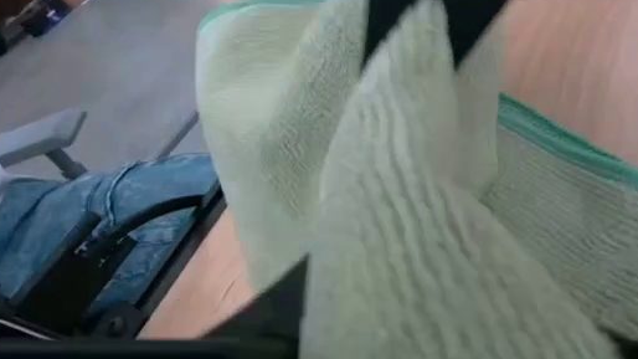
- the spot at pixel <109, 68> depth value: 264 centimeters.
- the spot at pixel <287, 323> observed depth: 6 centimeters.
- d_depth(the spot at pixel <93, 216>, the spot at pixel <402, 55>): 8 centimeters.
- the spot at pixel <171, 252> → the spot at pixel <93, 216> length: 4 centimeters.
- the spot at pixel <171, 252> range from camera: 18 centimeters.
